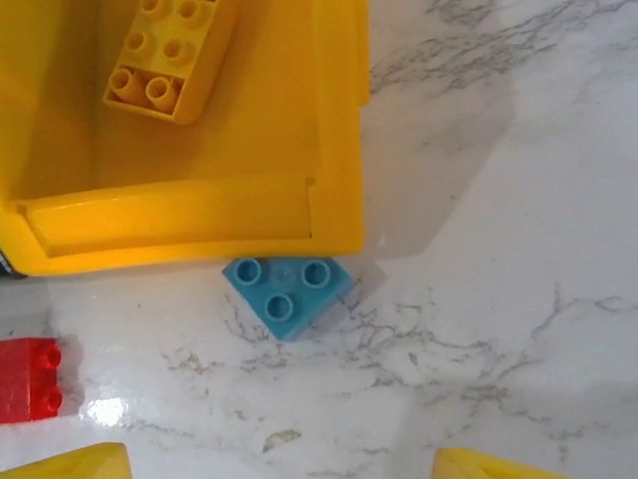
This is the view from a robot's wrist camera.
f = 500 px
1. Horizontally, relative to the red lego at (0, 382), is the yellow lego at (176, 40) left or right in the picture?
Right
2. Is the Euclidean distance from the gripper fingertips to the small blue lego at (288, 292) greater than 16 centimetres? (yes/no)
No
3. So if the yellow bin at (162, 200) were to go to where the small blue lego at (288, 292) is, what's that move in the camera's left/right, up/down and forward/back? Report lengths in cm.
4 centimetres right, 3 centimetres down, 1 centimetre forward
4. Would moving the gripper ahead by 3 centimetres leave its fingertips short of the red lego at (0, 382)? (yes/no)
Yes
5. Up or down in the image: which way must the small blue lego at (288, 292) move to reach the red lego at (0, 382)?
Down
